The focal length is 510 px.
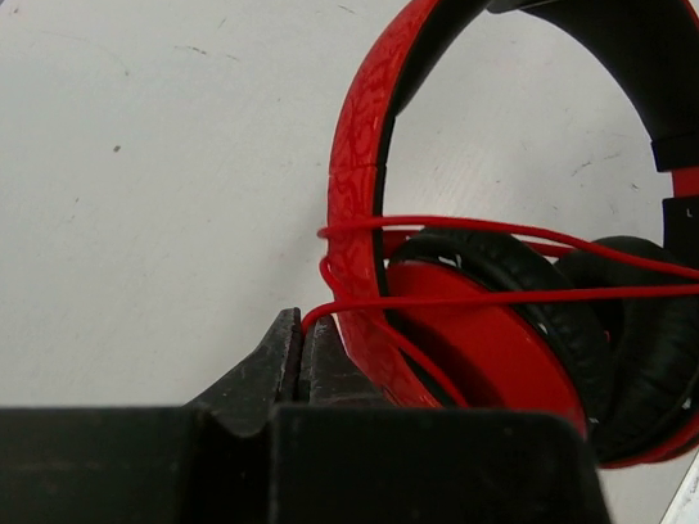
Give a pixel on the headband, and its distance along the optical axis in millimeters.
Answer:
(362, 174), 143 millimeters

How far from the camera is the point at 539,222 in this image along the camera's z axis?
35.8 centimetres

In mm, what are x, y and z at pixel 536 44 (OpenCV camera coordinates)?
(142, -166, 390)

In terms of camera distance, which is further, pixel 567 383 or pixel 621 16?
pixel 621 16

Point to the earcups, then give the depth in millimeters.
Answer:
[491, 340], 142 millimeters

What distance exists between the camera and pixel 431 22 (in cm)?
14.4

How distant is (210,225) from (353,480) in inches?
15.17

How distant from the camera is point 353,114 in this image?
0.500 feet

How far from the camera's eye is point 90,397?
38.0cm

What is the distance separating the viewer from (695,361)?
0.16m

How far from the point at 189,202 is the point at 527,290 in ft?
1.07

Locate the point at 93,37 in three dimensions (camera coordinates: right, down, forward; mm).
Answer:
(-241, -211, 461)

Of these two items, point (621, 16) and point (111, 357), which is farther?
point (111, 357)

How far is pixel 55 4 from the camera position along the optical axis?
478 millimetres

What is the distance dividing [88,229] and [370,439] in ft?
1.45

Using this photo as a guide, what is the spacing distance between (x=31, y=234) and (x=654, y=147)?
454mm

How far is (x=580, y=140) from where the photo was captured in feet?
1.21

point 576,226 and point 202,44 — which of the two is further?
point 202,44

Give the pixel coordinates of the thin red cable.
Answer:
(530,296)

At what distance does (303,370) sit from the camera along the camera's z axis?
9.9cm
